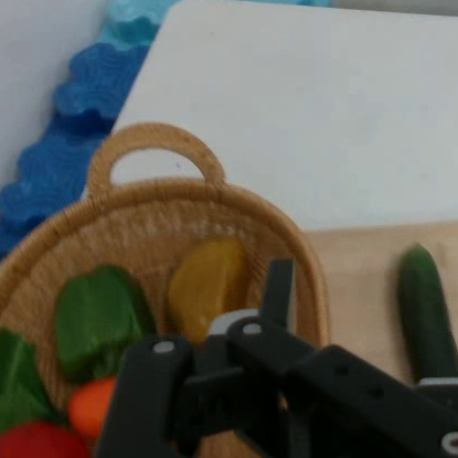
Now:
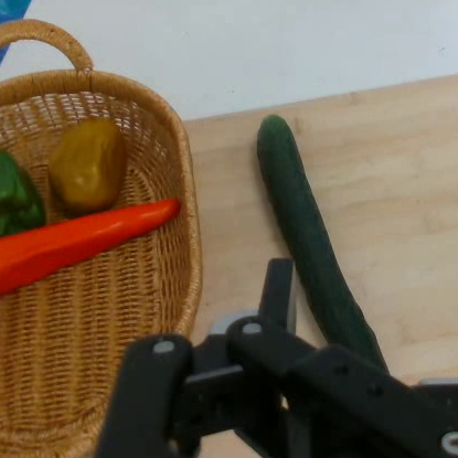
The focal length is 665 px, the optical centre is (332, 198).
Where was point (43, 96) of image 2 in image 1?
[166, 202]
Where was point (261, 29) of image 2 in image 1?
[400, 114]
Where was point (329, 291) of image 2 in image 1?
out of view
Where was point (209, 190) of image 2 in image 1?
[337, 328]
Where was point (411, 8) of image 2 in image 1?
out of view
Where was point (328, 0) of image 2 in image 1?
out of view
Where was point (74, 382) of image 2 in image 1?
out of view
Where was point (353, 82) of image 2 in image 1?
out of view
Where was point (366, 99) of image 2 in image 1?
out of view
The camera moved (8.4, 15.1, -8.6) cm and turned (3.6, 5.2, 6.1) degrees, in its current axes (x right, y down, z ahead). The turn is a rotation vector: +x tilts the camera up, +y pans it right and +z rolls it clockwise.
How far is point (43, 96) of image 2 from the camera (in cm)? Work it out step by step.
Match in image 1: (166, 202)
Lens distortion: small
With the camera's turn undone = (166, 202) rotated by (-3.6, -5.2, -6.1) degrees = (103, 266)
Disparity in y = 266 - 96 = 170 px
Pixels from centre = 266 - 198 = 68 px
Depth = (focal length * move down - pixels from centre * move ahead) / disparity = (665 * 15.1 - 68 * (-8.6)) / 170 = (10041.5 - (-584.8)) / 170 = 10626.3 / 170 = 62.5 cm
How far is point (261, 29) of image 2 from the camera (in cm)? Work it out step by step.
Match in image 1: (400, 114)
Lens distortion: small
With the camera's turn undone = (400, 114) rotated by (-3.6, -5.2, -6.1) degrees = (332, 153)
Disparity in y = 153 - 29 = 124 px
Pixels from centre = 153 - 198 = -45 px
Depth = (focal length * move down - pixels from centre * move ahead) / disparity = (665 * 15.1 - (-45) * (-8.6)) / 124 = (10041.5 - 387) / 124 = 9654.5 / 124 = 77.9 cm
